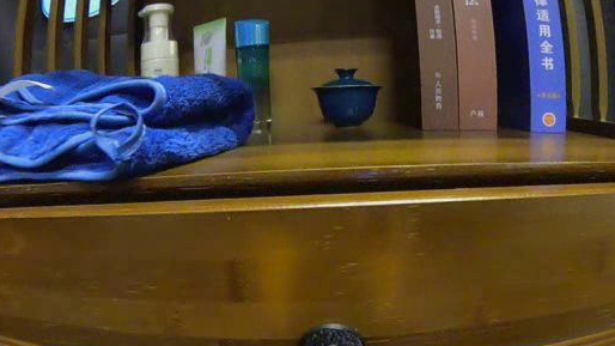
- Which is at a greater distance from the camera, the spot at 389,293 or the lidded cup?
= lidded cup
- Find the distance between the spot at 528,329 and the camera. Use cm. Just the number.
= 14.0
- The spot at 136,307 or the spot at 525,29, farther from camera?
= spot at 525,29
